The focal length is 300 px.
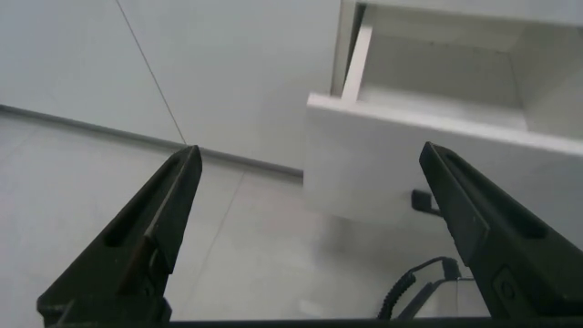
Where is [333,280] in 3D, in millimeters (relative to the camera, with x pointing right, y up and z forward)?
(109, -277, 737)

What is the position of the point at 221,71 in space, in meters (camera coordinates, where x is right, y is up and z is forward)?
(-0.136, 0.193, 0.599)

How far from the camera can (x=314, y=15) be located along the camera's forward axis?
46.0 cm

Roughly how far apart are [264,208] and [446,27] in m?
0.608

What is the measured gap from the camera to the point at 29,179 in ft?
3.021

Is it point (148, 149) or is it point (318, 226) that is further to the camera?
point (148, 149)

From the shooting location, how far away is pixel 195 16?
0.515m

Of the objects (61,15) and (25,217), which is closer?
(61,15)

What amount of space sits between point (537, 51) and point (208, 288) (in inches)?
32.24

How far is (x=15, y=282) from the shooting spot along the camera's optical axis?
2.458ft

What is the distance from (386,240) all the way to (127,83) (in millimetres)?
756

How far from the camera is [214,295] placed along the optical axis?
28.34 inches

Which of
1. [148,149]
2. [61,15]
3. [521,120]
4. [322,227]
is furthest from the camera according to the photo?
[148,149]

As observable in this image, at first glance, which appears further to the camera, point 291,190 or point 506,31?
point 291,190

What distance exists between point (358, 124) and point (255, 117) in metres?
0.411

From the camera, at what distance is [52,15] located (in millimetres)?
598

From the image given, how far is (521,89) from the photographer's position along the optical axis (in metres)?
0.521

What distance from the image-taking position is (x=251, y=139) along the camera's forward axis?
751mm

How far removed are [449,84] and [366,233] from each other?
0.426m

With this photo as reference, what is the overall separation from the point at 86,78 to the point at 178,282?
0.548m

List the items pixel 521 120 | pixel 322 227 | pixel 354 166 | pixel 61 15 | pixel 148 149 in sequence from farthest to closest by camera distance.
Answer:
pixel 148 149 → pixel 322 227 → pixel 61 15 → pixel 521 120 → pixel 354 166

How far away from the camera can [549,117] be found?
0.490 m

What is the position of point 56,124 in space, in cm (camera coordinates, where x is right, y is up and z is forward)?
(-81.9, 15.2, 104.4)
